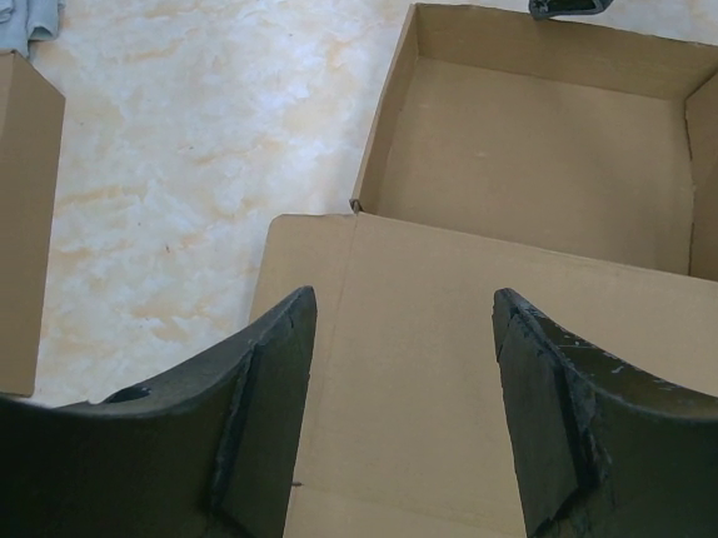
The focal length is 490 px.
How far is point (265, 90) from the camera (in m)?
0.435
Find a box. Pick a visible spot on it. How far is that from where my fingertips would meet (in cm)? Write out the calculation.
Where the fingertips would meet: at (409, 301), depth ≈ 14.9 cm
Box: at (31, 105), depth ≈ 38.9 cm
Forward = object depth − fingertip depth = 38.9 − 14.9 = 24.0 cm
Right of the fingertips ≈ -30.3 cm
Down from the fingertips ≈ -12.6 cm
Straight-line distance = √(forward² + right² + down²) = √(24.0² + (-30.3)² + (-12.6)²) = 40.7 cm
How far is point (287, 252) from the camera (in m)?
0.329
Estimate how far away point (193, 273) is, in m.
0.375
